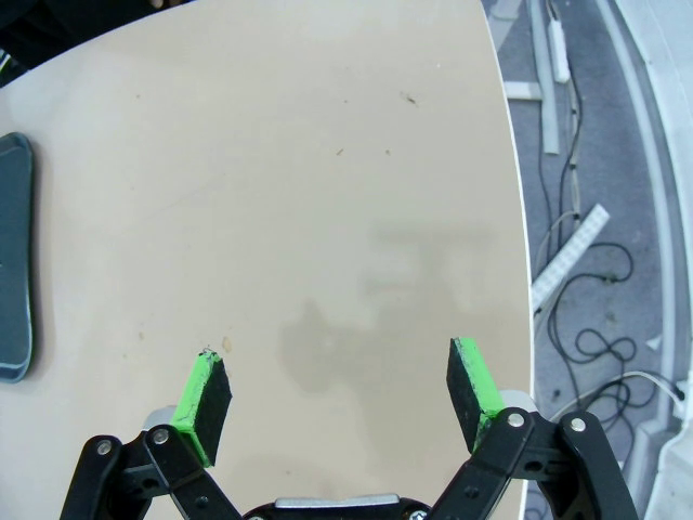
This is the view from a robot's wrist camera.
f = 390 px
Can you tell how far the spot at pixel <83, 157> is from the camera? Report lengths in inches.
11.8 in
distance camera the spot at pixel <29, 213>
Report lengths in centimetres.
29.8 cm
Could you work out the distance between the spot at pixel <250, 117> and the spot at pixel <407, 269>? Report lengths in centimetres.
16.8 cm
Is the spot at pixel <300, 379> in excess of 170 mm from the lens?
yes
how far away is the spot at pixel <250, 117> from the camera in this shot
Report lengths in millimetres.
285 mm
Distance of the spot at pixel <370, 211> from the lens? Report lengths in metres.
0.277 m
